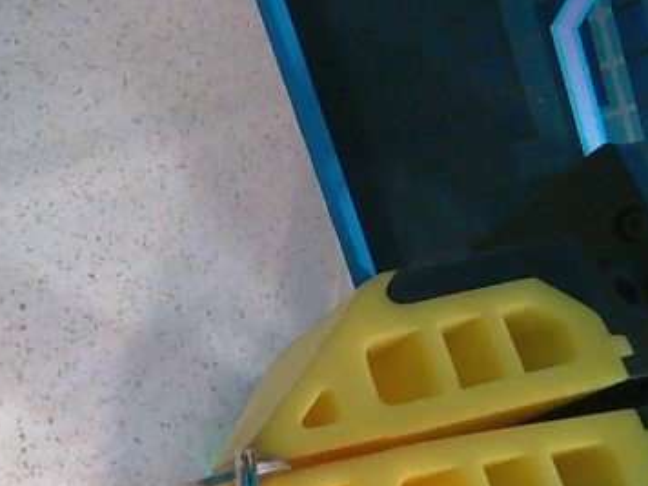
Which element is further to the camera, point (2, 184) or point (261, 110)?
point (261, 110)

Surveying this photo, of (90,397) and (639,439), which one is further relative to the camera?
(90,397)

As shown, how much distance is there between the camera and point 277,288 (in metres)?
0.531

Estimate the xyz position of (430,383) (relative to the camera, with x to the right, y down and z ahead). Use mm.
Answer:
(16, 21, 109)

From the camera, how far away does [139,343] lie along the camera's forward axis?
0.392 m

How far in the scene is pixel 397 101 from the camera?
2.139ft

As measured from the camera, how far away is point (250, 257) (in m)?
0.508

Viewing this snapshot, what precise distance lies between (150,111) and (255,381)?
0.192 meters

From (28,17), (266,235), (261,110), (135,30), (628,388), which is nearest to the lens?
(628,388)

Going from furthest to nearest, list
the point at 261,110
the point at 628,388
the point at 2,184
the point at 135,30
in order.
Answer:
the point at 261,110 → the point at 135,30 → the point at 2,184 → the point at 628,388

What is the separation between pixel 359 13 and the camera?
64.2 centimetres

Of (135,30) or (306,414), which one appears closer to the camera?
(306,414)

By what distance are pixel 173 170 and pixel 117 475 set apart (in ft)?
0.644

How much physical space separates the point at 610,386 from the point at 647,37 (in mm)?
517

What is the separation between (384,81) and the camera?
2.137 ft

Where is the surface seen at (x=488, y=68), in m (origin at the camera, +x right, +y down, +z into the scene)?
(0.133, -0.143, 0.614)

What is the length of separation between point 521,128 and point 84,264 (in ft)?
1.303

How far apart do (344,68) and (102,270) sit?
1.176 ft

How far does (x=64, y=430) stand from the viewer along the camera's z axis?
33.2 centimetres

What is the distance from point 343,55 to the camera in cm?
65.9

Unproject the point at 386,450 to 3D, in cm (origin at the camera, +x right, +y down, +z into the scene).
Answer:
(0.9, 3.0, 10.2)

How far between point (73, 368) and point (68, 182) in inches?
3.96

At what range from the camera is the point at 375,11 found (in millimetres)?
636
